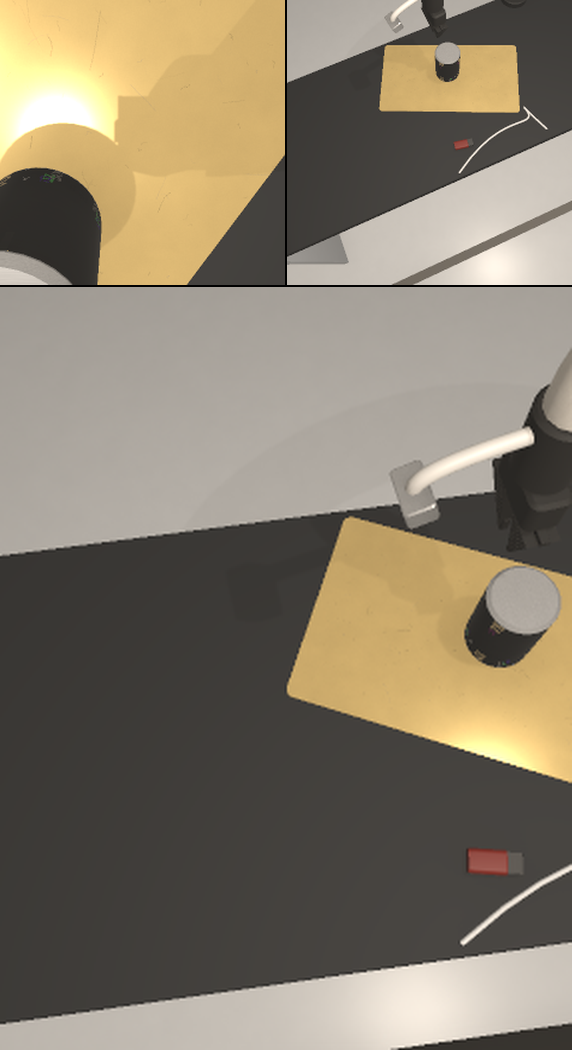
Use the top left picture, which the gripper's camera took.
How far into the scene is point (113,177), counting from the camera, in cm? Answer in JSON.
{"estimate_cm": 27}

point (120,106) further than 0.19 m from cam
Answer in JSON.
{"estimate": true}

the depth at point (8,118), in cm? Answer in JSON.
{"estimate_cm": 26}

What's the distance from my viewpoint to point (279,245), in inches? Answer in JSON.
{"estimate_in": 11}

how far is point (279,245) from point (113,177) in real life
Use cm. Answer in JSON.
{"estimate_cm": 11}

